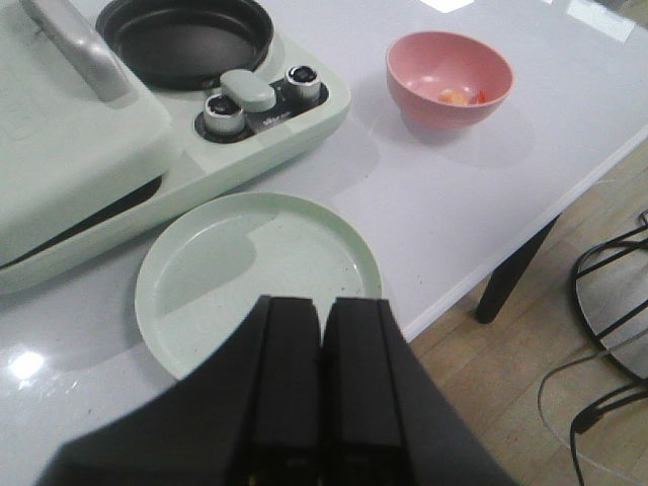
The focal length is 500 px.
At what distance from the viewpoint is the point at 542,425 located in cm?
113.7

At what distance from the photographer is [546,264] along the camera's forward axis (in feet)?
4.682

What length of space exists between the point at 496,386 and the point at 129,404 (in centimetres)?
104.1

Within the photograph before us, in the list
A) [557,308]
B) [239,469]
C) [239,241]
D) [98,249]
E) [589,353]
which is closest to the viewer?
[239,469]

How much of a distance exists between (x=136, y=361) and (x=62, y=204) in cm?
12.0

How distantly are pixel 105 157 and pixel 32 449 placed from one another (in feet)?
0.624

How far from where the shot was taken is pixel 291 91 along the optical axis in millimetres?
450

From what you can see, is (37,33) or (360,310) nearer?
(360,310)

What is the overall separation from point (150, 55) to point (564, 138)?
0.446 metres

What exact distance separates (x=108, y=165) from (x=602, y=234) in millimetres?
1552

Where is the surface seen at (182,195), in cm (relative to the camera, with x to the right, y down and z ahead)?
(-11.1, -1.9, 38.8)

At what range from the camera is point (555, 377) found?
1216mm

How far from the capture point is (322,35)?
635 millimetres

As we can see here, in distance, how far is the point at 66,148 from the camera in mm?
328

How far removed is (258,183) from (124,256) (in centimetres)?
13.5

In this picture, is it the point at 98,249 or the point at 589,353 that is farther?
the point at 589,353

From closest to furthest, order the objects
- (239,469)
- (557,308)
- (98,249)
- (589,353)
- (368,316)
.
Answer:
(239,469) → (368,316) → (98,249) → (589,353) → (557,308)

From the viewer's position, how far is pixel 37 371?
344 millimetres

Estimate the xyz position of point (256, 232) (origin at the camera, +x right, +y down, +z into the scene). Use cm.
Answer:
(-5.9, 1.0, 42.7)

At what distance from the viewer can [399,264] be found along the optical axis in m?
0.428

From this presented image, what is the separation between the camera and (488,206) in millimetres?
481

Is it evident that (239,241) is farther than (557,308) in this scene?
No

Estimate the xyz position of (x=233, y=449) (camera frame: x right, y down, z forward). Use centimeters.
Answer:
(-1.2, 3.0, 6.5)
